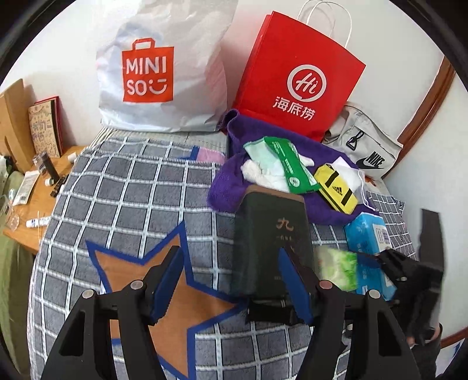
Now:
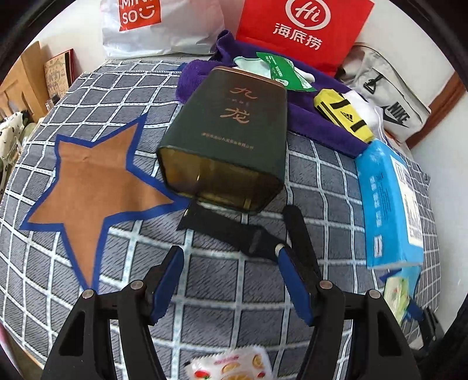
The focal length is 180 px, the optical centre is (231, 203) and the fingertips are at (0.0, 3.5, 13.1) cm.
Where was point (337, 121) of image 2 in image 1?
[332, 201]
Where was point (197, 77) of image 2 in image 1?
[230, 191]
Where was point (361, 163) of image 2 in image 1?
[350, 231]
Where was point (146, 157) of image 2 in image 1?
[204, 274]
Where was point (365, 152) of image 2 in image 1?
[353, 223]
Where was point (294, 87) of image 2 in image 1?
[305, 187]
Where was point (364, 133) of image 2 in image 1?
[351, 203]
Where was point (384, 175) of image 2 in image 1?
[368, 243]
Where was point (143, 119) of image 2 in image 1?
[183, 229]
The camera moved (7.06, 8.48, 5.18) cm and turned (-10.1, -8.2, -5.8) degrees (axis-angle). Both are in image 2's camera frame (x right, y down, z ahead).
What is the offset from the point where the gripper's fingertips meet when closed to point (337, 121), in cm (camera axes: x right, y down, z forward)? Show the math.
Same point in image 1: (332, 201)
Lens distortion: too large to triangulate
Depth ≈ 21.1 cm
Right of the camera ≈ 15.6 cm
Down from the camera ≈ -12.0 cm
Offset = (right, down, depth) − fingertips = (15.6, -12.0, 21.1) − (0.0, 3.5, 13.1) = (15.6, -15.5, 8.0) cm
Would the fingertips close on that exact spot? no
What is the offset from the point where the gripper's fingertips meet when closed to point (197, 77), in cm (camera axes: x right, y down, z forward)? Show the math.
Same point in image 1: (230, 191)
Lens distortion: too large to triangulate
Depth ≈ 15.9 cm
Right of the camera ≈ -3.7 cm
Down from the camera ≈ -13.7 cm
Offset = (right, down, depth) − fingertips = (-3.7, -13.7, 15.9) − (0.0, 3.5, 13.1) = (-3.7, -17.2, 2.8) cm
Would the fingertips close on that exact spot? no
